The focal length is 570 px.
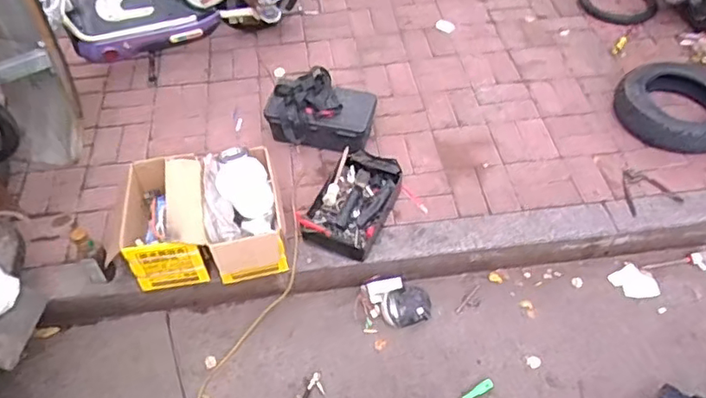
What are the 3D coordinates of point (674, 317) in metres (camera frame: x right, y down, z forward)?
(0.929, 0.341, 1.653)

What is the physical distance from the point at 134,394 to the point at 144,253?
1.295 feet

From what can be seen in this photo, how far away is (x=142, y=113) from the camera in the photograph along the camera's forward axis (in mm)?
2019

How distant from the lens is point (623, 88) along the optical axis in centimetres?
190.1

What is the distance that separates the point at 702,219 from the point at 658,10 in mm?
929

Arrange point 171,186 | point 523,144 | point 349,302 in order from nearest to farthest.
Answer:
point 171,186
point 349,302
point 523,144

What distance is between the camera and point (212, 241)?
1481mm

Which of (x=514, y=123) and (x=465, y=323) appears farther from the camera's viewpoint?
(x=514, y=123)

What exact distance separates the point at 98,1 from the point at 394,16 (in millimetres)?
1093

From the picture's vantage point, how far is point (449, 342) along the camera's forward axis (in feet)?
5.249

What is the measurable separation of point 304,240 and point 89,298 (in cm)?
62.2

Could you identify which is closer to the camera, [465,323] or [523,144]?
[465,323]

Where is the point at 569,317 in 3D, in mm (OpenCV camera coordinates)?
(631, 347, 1666)

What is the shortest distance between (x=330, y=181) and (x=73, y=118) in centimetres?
71.7

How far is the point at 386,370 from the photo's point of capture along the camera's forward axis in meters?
1.543

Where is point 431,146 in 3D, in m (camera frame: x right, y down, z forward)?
(0.258, -0.172, 1.883)

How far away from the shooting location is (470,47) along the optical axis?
7.020 feet

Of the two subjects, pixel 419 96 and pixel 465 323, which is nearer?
pixel 465 323

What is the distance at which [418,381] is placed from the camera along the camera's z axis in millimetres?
1524

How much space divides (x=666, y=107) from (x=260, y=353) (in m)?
1.642

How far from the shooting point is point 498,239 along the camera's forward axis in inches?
65.87

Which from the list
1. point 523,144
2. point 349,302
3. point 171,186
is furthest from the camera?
point 523,144

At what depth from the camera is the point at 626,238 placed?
5.516ft
